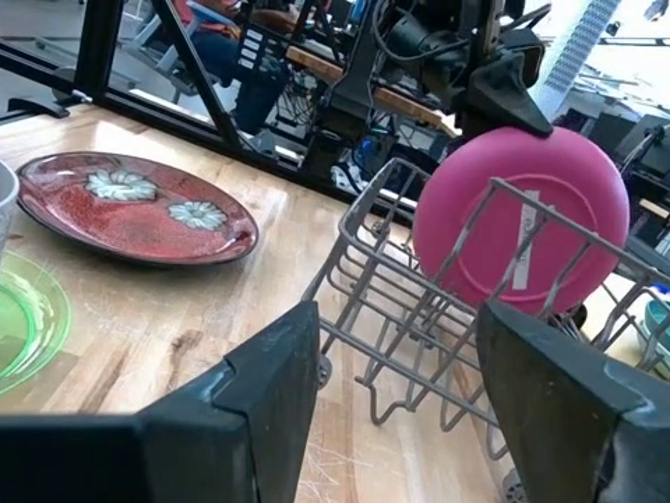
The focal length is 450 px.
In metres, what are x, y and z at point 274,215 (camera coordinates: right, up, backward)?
(-0.080, 0.047, -0.609)

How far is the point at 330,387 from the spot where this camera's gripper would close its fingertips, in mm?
256

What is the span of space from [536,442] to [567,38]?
2.481 m

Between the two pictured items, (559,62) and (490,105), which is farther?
(559,62)

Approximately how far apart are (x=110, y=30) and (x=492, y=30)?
0.581m

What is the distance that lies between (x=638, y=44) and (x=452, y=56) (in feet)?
18.279

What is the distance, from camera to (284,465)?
76 millimetres

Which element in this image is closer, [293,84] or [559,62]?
[559,62]

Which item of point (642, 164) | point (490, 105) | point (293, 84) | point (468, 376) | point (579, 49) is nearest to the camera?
point (490, 105)

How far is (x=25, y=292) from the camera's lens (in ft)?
1.021

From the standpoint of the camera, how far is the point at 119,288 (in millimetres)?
354

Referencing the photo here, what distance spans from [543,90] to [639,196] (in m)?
2.113

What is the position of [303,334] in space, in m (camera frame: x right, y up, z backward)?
(-0.006, -0.016, -0.088)

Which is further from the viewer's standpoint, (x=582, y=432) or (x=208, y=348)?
(x=208, y=348)

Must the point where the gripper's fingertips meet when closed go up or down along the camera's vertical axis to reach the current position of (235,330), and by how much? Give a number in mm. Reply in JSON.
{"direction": "down", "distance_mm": 44}

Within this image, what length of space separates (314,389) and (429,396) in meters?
0.313

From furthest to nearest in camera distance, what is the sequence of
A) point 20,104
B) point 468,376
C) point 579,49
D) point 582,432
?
point 579,49
point 20,104
point 468,376
point 582,432

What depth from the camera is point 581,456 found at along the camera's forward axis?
0.064m

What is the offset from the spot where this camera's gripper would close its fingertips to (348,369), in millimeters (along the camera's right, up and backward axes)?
(-3, -79, -267)

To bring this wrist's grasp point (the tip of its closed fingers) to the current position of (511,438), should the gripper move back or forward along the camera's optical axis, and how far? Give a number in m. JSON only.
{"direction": "back", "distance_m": 0.022}

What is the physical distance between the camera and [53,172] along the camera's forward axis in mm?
426

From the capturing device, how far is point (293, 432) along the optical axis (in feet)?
0.267

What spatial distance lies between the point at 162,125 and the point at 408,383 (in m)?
0.588

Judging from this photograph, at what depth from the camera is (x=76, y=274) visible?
0.350 meters

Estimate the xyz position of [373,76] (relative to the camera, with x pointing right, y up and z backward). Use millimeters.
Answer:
(57, 259, -670)

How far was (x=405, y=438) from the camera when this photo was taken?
33.4cm

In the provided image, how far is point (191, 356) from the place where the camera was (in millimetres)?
320
